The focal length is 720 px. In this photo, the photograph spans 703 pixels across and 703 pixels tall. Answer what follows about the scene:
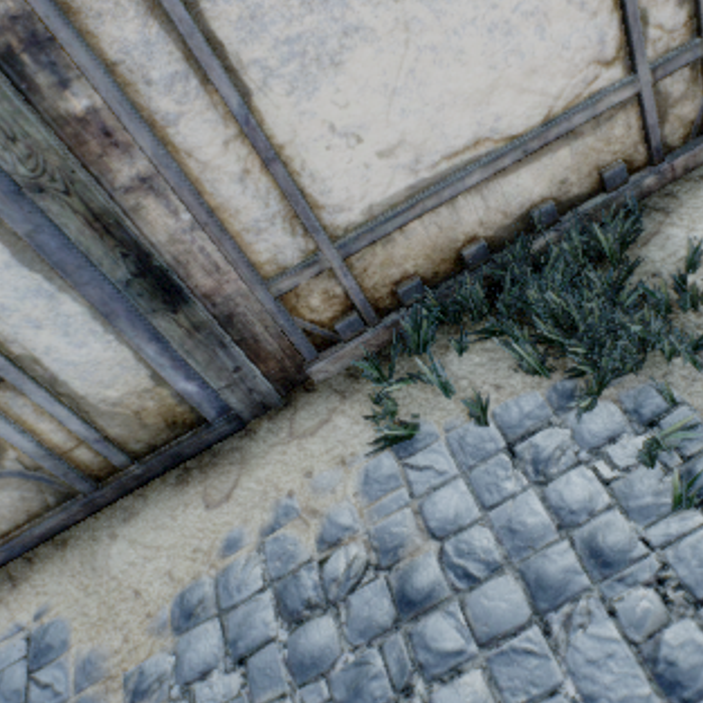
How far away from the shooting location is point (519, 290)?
359cm

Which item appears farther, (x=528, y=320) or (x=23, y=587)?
(x=23, y=587)

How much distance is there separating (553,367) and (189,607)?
2.02 m

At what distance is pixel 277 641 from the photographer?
3128 millimetres

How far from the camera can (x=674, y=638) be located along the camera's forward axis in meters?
2.40

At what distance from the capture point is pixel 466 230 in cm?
370

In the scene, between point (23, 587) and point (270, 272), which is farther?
point (23, 587)

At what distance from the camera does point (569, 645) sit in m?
2.55

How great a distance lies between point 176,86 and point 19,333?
133cm

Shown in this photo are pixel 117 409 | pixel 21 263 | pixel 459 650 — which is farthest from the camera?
pixel 117 409

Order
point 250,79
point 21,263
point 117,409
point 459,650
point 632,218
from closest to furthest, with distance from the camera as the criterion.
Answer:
1. point 459,650
2. point 250,79
3. point 21,263
4. point 632,218
5. point 117,409

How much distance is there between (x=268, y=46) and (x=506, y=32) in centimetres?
106

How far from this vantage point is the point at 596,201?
12.3ft

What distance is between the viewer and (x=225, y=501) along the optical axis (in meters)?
3.78

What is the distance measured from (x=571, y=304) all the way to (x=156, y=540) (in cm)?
239

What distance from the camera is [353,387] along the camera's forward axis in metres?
3.89

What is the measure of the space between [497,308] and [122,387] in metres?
1.95

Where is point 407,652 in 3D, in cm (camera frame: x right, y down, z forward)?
(24, 116, 283)

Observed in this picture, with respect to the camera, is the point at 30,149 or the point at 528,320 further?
the point at 528,320

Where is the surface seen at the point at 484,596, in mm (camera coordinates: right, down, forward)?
(539, 959, 2821)

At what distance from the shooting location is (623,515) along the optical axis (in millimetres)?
2755

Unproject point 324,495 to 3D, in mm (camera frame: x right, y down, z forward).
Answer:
(-104, 682, 3514)

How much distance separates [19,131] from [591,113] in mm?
2524
